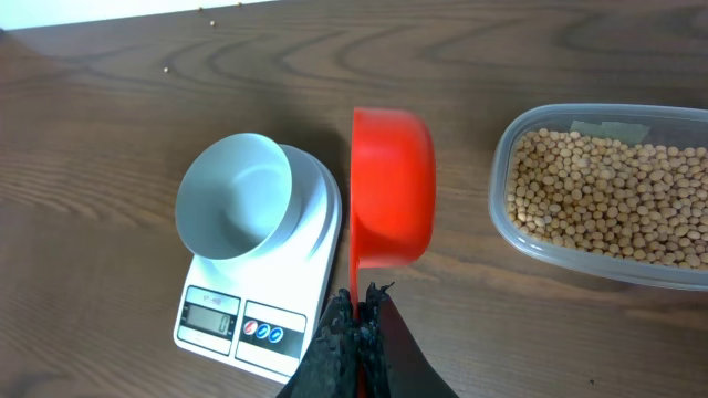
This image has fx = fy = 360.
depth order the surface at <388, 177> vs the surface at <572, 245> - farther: The surface at <572, 245>
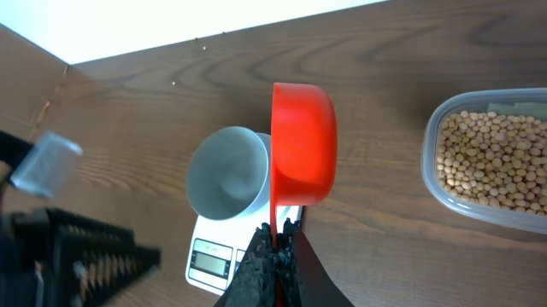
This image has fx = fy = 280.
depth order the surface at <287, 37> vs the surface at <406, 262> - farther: The surface at <287, 37>
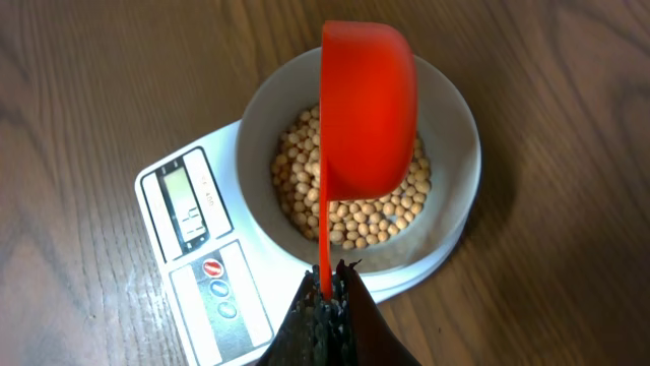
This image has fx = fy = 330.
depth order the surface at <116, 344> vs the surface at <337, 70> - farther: The surface at <116, 344>
